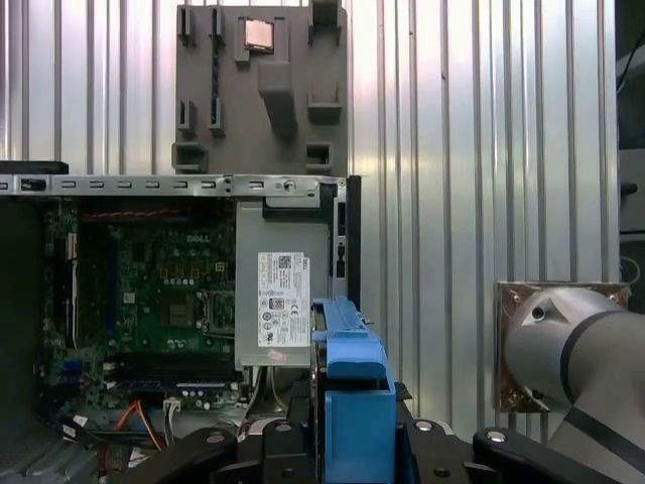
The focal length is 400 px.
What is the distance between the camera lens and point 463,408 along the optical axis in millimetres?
492

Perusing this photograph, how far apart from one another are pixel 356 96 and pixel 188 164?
0.219 m

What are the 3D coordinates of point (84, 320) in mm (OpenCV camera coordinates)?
(-242, 75, 407)

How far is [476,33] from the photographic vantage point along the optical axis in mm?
500

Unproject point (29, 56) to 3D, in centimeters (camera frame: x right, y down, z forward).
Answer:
(-35.8, -23.4, 48.7)

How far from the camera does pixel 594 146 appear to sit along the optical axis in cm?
50.1

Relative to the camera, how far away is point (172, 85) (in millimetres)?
491

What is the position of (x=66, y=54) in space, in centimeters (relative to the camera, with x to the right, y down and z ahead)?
(-31.4, -23.7, 48.9)

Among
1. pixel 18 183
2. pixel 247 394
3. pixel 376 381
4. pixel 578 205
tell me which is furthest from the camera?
pixel 578 205

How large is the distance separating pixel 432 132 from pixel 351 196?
0.235 metres

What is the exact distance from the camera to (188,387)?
45.0 centimetres

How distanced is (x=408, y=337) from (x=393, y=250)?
108 millimetres

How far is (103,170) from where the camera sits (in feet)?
1.599

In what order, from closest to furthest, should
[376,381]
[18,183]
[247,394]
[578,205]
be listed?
[376,381], [18,183], [247,394], [578,205]

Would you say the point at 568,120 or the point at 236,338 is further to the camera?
the point at 568,120

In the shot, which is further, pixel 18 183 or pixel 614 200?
pixel 614 200

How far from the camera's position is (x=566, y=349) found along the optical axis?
15.56 inches

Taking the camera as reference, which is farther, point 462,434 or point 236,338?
point 462,434

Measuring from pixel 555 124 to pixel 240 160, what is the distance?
0.398 m

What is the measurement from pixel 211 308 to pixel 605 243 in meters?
0.494

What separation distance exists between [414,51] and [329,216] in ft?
0.984

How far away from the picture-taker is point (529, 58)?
50.1cm

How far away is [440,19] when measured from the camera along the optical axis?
0.499 metres
